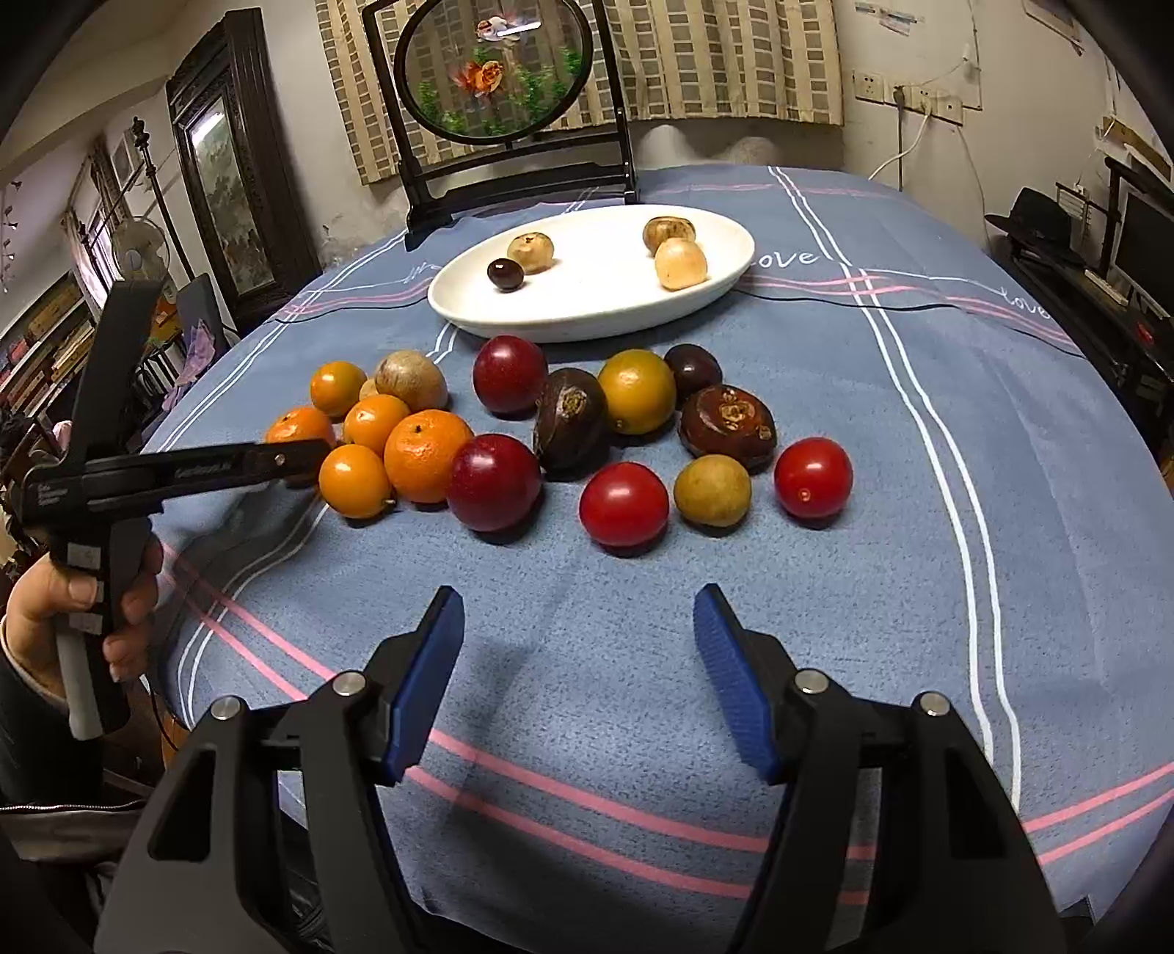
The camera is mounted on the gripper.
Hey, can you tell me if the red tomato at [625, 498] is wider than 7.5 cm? No.
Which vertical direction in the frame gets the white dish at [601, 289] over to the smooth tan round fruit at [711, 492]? Down.
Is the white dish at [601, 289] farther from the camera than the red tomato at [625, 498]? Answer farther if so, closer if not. Farther.
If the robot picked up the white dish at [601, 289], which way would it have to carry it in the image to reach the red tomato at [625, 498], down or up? Down.
